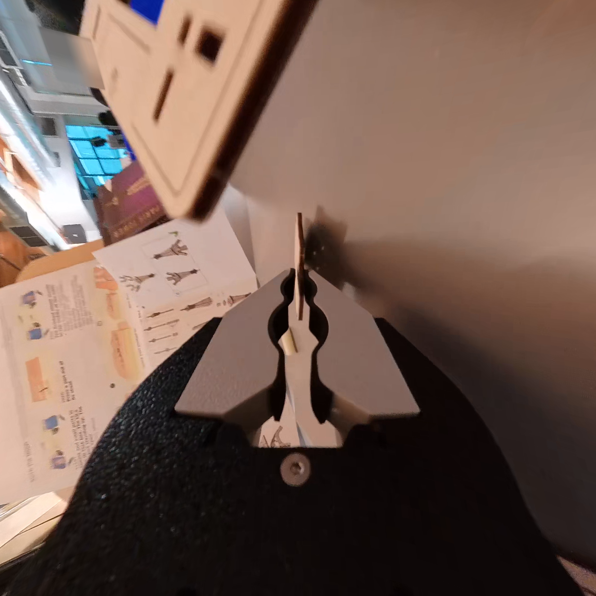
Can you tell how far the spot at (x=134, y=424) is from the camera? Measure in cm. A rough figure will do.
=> about 6 centimetres
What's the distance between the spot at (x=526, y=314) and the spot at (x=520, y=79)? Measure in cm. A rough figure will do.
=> about 6 centimetres
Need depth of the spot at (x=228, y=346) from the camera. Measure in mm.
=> about 84 millimetres
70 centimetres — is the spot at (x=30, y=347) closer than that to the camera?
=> yes
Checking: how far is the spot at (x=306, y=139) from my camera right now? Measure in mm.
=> about 144 millimetres
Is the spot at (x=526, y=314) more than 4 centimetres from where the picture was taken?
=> yes
